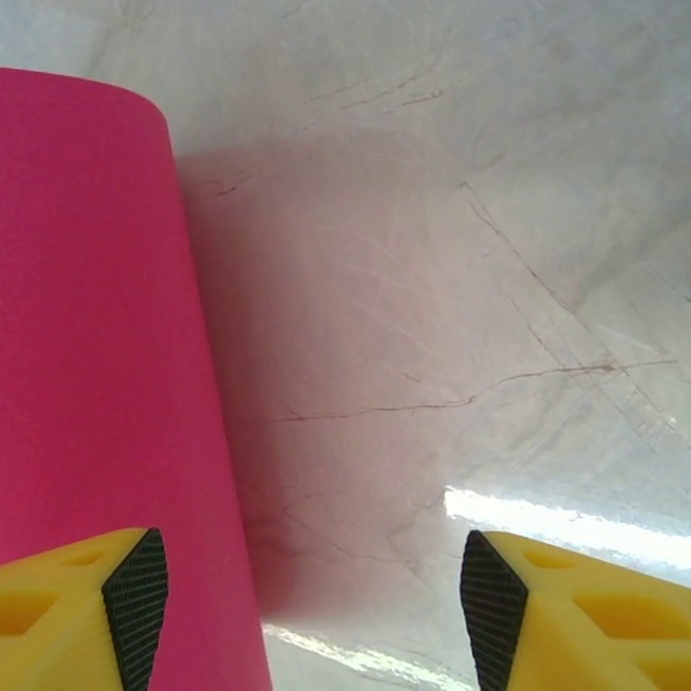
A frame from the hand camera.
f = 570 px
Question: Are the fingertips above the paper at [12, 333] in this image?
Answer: No

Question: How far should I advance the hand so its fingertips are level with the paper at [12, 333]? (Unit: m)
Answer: 0.046 meters

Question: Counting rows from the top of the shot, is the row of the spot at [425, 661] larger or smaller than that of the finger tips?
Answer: Larger

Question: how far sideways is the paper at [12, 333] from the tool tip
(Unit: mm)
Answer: Left by 67 millimeters

